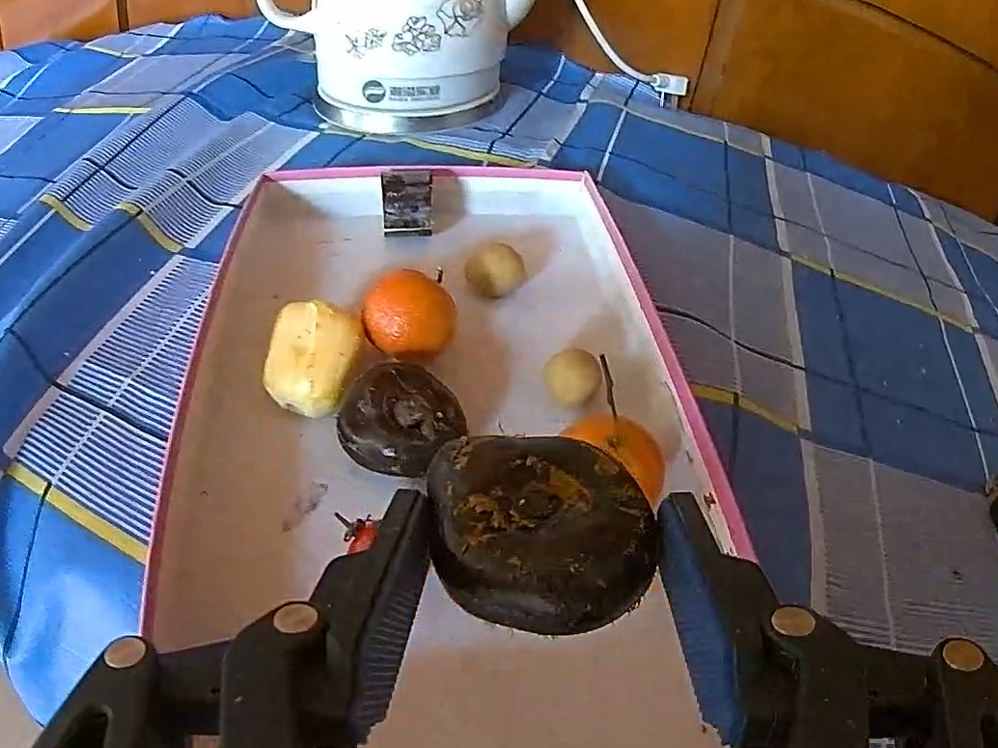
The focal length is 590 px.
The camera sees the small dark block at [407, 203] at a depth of 28.8 centimetres.
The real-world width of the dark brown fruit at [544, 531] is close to 4.2 centimetres.
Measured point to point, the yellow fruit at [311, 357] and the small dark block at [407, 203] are 10.9 centimetres apart.
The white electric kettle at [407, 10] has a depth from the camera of 34.4 centimetres.
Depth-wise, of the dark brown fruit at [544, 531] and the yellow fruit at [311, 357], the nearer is the dark brown fruit.
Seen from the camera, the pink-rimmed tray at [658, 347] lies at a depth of 24.1 centimetres.
